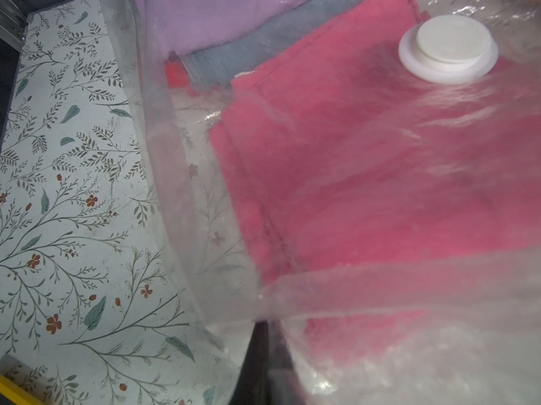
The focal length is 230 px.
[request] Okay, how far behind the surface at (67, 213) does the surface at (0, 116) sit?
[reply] 4.1 inches.
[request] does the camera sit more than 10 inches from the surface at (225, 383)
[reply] No.
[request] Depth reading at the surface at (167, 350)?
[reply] 8.2 inches.
